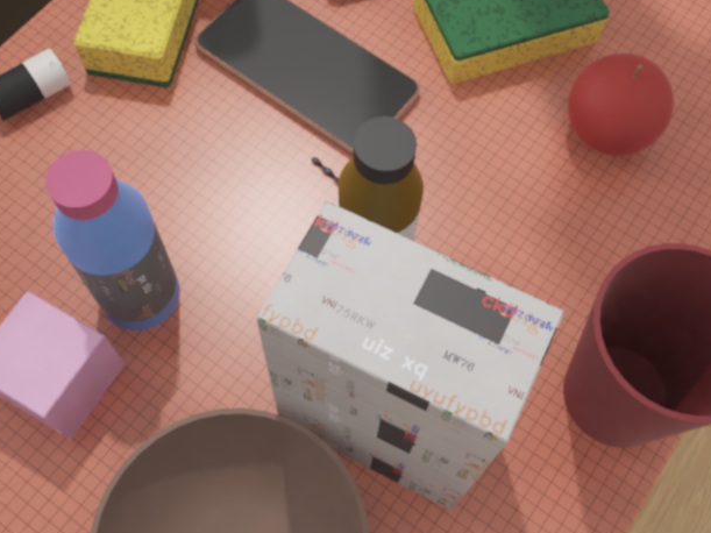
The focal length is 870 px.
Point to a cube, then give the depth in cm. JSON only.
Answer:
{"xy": [49, 364], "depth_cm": 45.1}

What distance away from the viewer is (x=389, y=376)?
0.330 metres

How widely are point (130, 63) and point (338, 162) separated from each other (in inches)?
5.86

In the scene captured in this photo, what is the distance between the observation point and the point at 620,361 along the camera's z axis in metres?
0.509

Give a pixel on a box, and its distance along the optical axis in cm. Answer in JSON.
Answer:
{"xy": [400, 354], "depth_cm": 33.4}

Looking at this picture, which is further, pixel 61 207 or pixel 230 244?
pixel 230 244

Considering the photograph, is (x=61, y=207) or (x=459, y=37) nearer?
(x=61, y=207)

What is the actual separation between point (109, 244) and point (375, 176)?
5.19 inches

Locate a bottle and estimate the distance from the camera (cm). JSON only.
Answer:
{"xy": [112, 241], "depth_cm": 41.8}

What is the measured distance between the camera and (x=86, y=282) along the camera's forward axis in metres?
0.455

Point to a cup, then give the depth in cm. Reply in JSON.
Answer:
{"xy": [653, 348], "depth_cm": 49.8}

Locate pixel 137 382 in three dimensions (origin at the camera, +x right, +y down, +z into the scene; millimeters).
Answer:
(-125, 67, 501)

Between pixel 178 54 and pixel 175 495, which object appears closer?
pixel 175 495

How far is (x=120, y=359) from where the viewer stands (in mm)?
494

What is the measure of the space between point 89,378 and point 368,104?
24.9 centimetres

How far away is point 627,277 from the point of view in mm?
434

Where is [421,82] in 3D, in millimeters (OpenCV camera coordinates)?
(45, -125, 591)

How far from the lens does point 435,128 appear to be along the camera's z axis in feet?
1.889

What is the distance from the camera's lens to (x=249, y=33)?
1.947 feet

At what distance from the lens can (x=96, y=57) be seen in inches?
22.24

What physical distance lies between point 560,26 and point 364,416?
0.319 m
